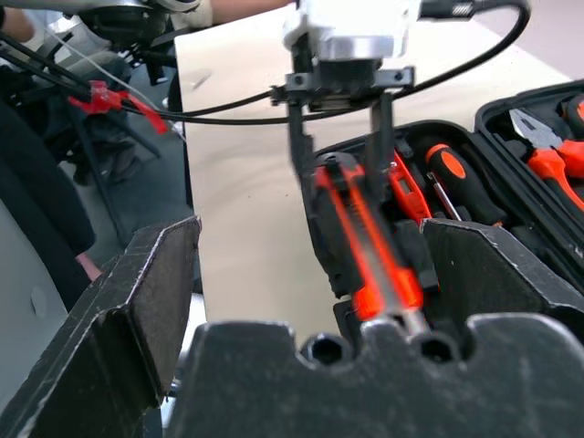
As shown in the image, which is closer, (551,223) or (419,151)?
(551,223)

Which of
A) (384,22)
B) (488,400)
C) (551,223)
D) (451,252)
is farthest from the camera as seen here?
(551,223)

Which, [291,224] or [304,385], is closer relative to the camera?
[304,385]

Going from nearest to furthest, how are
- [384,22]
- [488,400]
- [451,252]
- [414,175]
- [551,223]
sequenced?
[488,400] → [451,252] → [384,22] → [551,223] → [414,175]

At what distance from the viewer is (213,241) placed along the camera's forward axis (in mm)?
295

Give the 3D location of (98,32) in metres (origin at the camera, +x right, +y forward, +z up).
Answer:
(-0.166, 0.310, 0.159)

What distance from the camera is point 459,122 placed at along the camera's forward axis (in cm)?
33.4

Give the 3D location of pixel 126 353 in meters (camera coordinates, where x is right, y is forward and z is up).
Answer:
(-0.028, 0.061, -0.024)

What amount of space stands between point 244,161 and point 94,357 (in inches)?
12.16

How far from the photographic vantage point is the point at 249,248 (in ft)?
0.930

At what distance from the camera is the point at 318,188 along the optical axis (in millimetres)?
232

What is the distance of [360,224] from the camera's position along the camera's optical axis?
20.5 cm

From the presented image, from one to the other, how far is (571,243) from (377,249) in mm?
118

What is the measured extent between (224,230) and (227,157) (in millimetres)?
95

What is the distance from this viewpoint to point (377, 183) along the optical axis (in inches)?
8.67

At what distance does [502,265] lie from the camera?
0.068 metres

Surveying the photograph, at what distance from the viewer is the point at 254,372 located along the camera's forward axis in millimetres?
45

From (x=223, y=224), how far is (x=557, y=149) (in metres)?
0.257

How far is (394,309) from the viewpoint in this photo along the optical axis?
6.71 inches

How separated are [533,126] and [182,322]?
299 mm

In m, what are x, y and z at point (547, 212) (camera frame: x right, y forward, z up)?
(0.163, 0.226, 0.002)

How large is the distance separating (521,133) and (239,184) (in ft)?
0.762
